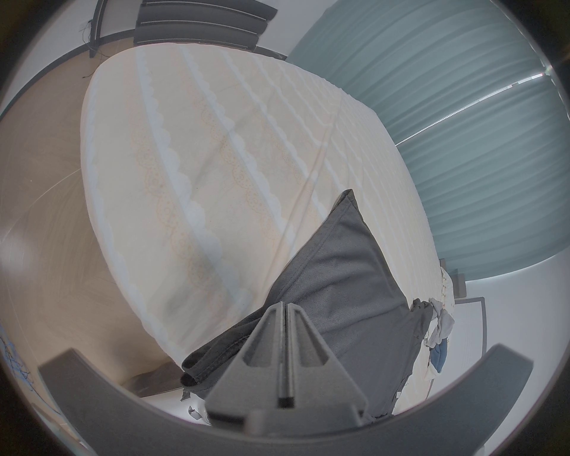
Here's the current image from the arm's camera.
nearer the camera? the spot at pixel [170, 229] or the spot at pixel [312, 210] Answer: the spot at pixel [170, 229]
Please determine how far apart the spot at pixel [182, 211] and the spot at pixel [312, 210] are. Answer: 14.7cm
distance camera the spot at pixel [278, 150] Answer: 19.0cm
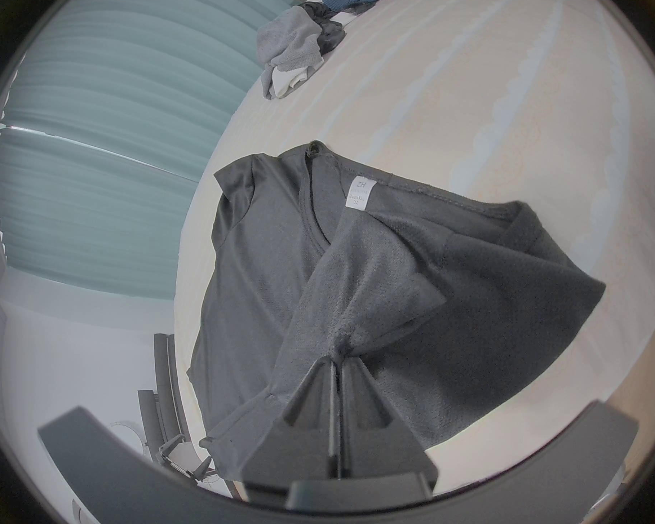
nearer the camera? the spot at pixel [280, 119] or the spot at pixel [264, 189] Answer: the spot at pixel [264, 189]
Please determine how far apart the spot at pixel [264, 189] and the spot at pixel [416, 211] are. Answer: 20.4cm
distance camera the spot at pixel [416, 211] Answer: 10.0cm
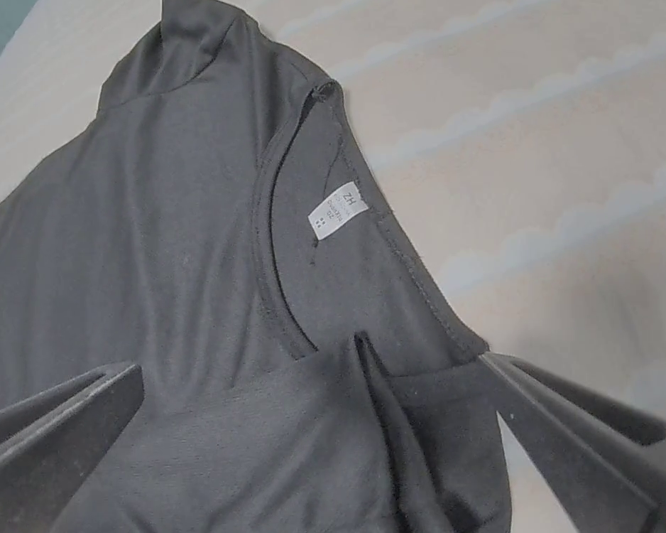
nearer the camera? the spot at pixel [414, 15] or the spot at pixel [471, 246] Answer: the spot at pixel [471, 246]
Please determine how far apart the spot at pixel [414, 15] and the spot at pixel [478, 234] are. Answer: 17.1cm
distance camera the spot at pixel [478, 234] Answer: 17.1cm
